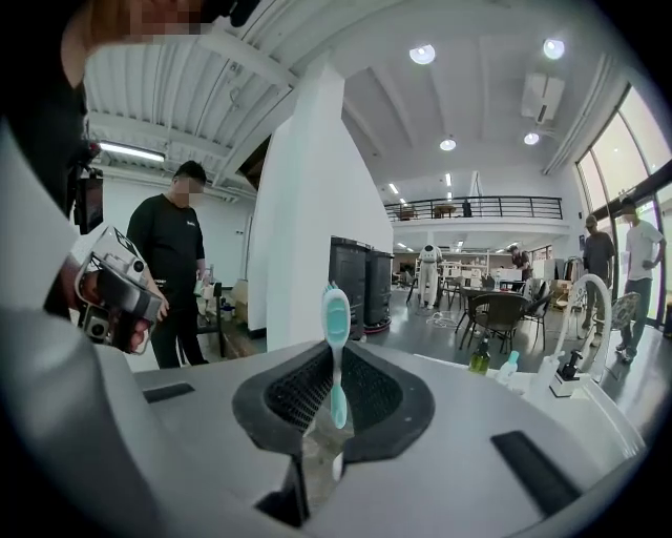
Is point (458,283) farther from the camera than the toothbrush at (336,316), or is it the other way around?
The more distant is point (458,283).
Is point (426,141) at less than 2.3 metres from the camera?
No
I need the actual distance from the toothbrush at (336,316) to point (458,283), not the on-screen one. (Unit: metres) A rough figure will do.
They're about 4.1 metres apart.
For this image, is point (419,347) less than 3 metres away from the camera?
Yes
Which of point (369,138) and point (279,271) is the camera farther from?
Farther: point (369,138)
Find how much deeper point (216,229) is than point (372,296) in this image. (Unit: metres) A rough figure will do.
Roughly 1.6 metres farther from the camera.
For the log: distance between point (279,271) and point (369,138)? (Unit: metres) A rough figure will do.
About 5.2 metres apart.
